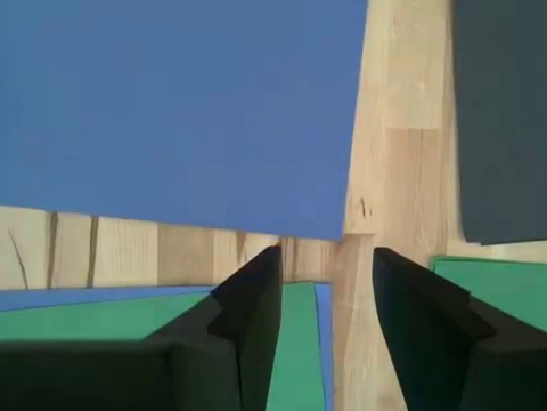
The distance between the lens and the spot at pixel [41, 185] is 29.3 cm.
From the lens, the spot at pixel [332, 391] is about 28.9 cm away.
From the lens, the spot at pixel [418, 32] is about 27.7 cm away.
